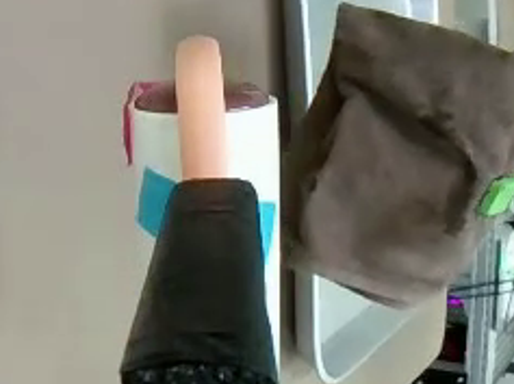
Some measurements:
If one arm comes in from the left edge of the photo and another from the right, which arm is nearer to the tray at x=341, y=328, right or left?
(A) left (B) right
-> (B)
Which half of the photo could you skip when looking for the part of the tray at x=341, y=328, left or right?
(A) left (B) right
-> (A)
